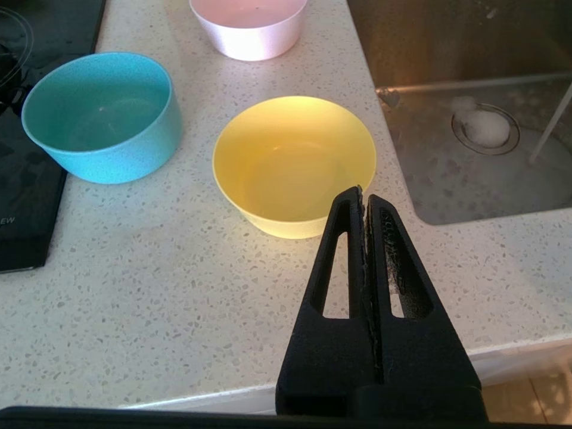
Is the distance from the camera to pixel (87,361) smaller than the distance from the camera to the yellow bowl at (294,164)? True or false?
True

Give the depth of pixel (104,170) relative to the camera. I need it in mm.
About 320 mm

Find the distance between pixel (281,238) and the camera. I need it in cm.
About 30.4 cm

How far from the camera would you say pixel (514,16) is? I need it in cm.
About 58.8 cm

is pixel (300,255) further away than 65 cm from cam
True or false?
False

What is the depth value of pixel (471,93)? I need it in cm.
About 67.4 cm

